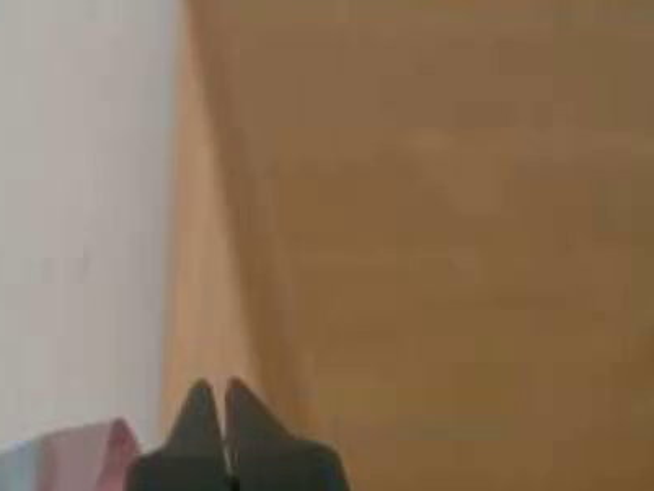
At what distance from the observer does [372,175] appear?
0.27 meters

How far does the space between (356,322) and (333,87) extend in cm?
10.0

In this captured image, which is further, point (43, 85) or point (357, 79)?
point (43, 85)

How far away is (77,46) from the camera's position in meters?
0.40

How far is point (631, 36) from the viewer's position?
36.9 cm

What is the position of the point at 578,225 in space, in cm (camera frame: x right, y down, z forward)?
(7.5, -0.4, 26.8)

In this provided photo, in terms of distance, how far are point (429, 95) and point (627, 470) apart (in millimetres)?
134

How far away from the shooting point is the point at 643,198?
284 millimetres

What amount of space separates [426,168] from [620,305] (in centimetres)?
6.6

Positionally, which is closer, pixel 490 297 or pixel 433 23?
pixel 490 297

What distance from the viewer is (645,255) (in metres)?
0.26

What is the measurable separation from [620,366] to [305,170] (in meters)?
0.10

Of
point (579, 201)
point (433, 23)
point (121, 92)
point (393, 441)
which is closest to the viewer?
point (393, 441)

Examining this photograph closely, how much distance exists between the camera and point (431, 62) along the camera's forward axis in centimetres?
32.5

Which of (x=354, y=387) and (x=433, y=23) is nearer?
(x=354, y=387)

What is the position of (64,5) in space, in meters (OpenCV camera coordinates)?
(-0.129, -0.090, 0.389)

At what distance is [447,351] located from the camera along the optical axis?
22.0 cm

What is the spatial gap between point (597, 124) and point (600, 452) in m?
0.13

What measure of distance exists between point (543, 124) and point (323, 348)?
0.431ft

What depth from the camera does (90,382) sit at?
48.2 cm

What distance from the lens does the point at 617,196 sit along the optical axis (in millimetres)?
283

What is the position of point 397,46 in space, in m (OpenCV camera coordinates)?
(0.025, -0.057, 0.330)

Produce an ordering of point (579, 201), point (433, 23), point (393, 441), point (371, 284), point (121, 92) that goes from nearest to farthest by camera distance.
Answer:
point (393, 441) → point (371, 284) → point (579, 201) → point (433, 23) → point (121, 92)
